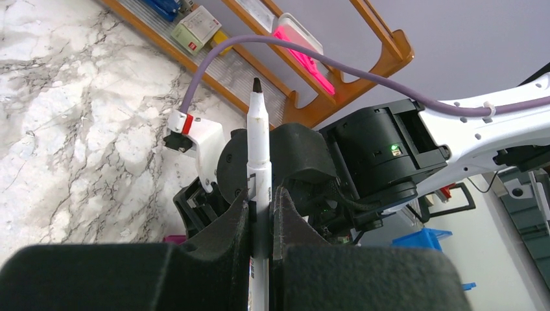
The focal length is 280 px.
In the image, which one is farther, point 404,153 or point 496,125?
point 496,125

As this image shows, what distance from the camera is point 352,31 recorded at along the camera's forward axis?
637 mm

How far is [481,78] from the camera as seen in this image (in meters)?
0.648

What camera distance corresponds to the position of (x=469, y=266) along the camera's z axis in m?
2.154

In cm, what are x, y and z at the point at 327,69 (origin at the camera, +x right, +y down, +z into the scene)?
(10.8, -19.4, 60.6)

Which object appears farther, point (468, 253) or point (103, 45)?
point (468, 253)

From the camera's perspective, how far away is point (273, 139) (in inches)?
7.43

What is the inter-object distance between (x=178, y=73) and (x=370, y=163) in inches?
15.91

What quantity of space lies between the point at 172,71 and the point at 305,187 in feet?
1.283

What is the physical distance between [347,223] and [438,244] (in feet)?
1.516

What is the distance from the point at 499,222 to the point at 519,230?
14.3 cm

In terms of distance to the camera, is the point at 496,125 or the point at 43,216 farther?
the point at 43,216

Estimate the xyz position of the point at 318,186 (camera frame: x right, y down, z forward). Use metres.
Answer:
(0.031, 0.022, 0.218)

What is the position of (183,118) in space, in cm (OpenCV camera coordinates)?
(-8.9, -3.8, 26.5)

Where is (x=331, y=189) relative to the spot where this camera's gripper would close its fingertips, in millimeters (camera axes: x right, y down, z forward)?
(49, 5, 68)

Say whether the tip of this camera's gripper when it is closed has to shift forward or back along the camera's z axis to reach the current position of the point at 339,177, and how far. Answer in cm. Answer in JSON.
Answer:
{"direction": "forward", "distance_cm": 8.5}

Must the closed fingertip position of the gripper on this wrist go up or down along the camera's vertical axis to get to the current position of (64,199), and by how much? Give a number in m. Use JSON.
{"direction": "down", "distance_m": 0.024}

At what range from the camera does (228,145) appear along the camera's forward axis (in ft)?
0.666

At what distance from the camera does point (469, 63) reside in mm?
633

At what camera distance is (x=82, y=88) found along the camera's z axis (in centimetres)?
36.1

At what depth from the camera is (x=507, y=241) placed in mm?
2110

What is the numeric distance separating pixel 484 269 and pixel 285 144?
2584 millimetres

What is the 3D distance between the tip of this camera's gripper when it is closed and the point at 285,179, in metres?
0.032

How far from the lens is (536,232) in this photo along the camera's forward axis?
2028 millimetres

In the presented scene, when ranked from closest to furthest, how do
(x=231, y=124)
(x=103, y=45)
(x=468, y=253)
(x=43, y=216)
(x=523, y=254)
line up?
(x=43, y=216), (x=103, y=45), (x=231, y=124), (x=523, y=254), (x=468, y=253)

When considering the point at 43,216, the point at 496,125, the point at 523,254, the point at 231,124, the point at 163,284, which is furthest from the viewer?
the point at 523,254

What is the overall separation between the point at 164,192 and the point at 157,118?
0.394ft
